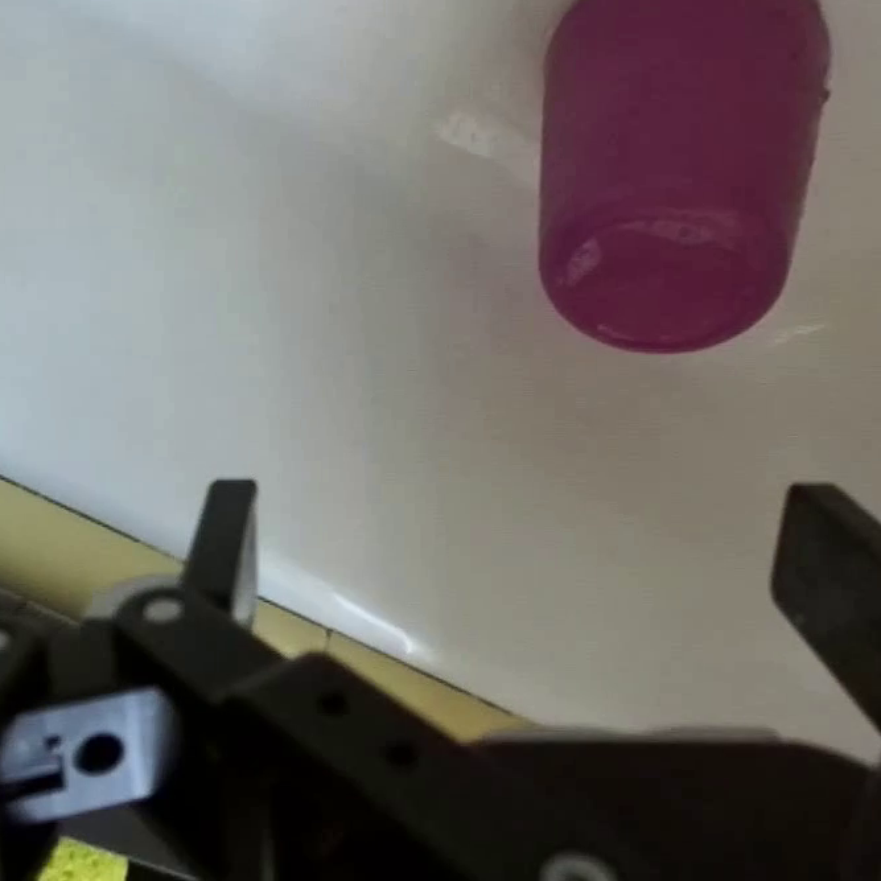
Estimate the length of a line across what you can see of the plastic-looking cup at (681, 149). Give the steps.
Real size ~ 6.3 cm
Edges: (543, 143), (813, 155)
Size in the image = sqrt((813 - 543)**2 + (155 - 143)**2) = 270 px
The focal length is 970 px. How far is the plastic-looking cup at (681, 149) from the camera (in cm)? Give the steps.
Distance from the camera = focal length * real size / size in the image = 970 * 6.3 / 270 = 22.6 cm
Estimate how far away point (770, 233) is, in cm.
21.5
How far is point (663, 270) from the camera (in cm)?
22.3
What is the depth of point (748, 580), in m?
0.32
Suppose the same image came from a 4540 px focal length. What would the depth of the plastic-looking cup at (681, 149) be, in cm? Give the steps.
Distance from the camera = focal length * real size / size in the image = 4540 * 6.3 / 270 = 105.9 cm
